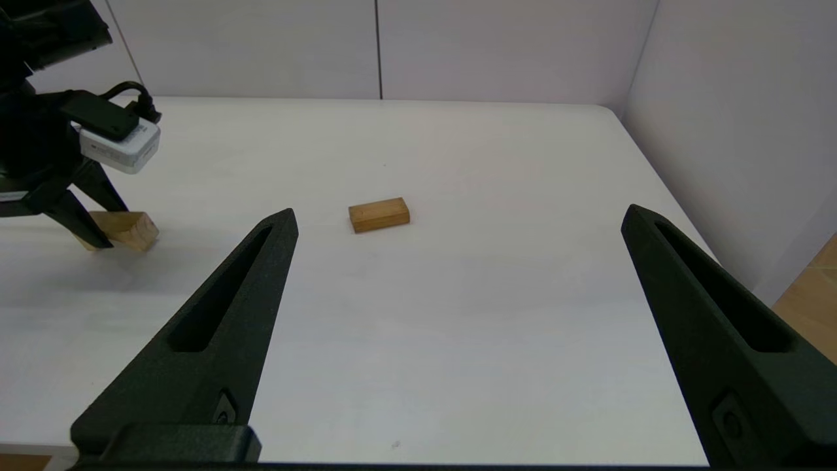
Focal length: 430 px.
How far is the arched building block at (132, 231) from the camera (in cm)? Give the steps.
Physical size ≈ 5.2 cm
Edges: (103, 231), (158, 231)
Size in the image = 158 − 103 = 55 px
Depth = focal length × physical size / size in the image = 430 × 5.2 / 55 = 40.7 cm
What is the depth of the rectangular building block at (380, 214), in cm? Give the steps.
Physical size ≈ 6.2 cm
Edges: (350, 220), (408, 209)
Size in the image = √((408 − 350)² + (220 − 209)²) = 59 px
Depth = focal length × physical size / size in the image = 430 × 6.2 / 59 = 45.2 cm
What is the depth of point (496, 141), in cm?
59.4
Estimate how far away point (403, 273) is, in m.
0.406
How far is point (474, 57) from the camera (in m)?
0.625
